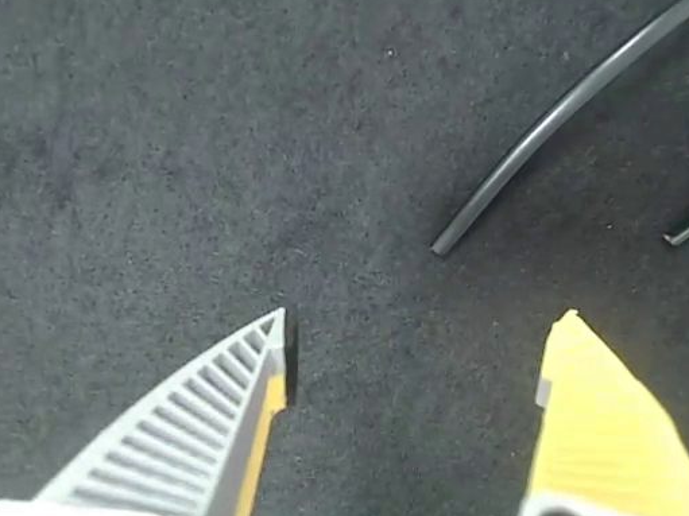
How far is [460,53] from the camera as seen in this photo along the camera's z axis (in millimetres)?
161

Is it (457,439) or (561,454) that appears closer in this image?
(561,454)

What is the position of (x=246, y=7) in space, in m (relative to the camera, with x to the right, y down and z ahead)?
(-0.026, -0.067, 0.161)

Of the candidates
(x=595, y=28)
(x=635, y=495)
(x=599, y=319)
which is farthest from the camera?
(x=599, y=319)

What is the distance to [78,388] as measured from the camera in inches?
7.57

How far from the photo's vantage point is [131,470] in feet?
0.28

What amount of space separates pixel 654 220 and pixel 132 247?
0.15 m

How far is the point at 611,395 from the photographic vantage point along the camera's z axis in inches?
4.14

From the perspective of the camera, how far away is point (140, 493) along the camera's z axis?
81 millimetres

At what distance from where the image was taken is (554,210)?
170 millimetres

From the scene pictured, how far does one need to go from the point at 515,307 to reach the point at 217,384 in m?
0.10

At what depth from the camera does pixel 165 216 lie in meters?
0.18

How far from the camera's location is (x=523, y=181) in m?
0.17

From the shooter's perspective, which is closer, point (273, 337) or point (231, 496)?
point (231, 496)

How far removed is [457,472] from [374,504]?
28mm

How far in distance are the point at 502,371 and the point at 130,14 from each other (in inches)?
5.73

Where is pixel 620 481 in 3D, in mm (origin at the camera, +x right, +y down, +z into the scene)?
(38, 31, 87)

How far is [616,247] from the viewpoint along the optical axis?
0.17m

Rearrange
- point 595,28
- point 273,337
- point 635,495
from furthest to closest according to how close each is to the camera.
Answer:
1. point 595,28
2. point 273,337
3. point 635,495

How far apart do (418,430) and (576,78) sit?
110 mm

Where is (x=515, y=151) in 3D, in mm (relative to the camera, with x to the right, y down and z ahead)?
(43, -27, 156)

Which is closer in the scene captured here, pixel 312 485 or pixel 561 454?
pixel 561 454
